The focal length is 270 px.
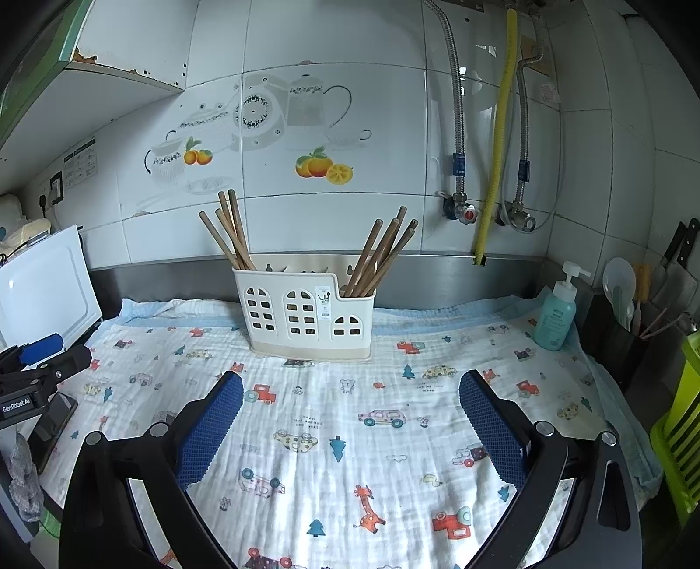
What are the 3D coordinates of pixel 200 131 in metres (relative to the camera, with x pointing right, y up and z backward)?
(-0.276, 0.309, -0.374)

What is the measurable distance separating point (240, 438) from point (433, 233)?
1.512 ft

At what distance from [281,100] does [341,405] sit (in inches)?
19.22

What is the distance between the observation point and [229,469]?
22.3cm

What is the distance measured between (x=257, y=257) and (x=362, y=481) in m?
0.332

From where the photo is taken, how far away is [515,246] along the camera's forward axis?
494mm

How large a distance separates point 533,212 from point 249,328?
23.57 inches

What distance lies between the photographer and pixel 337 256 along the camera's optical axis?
0.379m

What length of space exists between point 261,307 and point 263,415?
0.483 feet

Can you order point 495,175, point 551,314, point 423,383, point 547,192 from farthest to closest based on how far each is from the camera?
1. point 547,192
2. point 495,175
3. point 551,314
4. point 423,383

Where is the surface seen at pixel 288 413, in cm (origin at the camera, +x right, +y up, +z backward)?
(-7.4, -14.1, -30.0)

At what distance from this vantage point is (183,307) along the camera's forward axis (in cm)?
47.3

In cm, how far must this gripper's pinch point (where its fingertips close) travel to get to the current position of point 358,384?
23.6

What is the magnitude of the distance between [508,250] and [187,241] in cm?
67.2

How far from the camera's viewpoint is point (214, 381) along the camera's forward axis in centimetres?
33.8

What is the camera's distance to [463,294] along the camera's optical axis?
51.6cm

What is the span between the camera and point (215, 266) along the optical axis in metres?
0.473

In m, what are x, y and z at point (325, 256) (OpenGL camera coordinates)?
(-0.034, 0.059, -0.381)

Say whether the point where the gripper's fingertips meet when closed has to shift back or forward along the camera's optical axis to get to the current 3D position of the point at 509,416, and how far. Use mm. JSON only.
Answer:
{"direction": "back", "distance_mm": 59}

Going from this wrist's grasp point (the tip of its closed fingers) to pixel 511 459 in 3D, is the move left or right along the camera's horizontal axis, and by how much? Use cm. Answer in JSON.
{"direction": "right", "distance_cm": 4.9}

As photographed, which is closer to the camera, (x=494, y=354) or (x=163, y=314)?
(x=494, y=354)

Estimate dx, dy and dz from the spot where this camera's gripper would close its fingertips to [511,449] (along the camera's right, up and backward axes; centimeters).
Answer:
(4.9, -1.0, 6.7)

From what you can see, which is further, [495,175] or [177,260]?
[177,260]

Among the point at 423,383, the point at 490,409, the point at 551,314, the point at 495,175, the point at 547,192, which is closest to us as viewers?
the point at 490,409

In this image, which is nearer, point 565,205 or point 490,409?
point 490,409

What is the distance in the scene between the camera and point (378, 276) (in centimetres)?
31.2

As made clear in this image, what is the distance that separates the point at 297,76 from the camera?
34.3cm
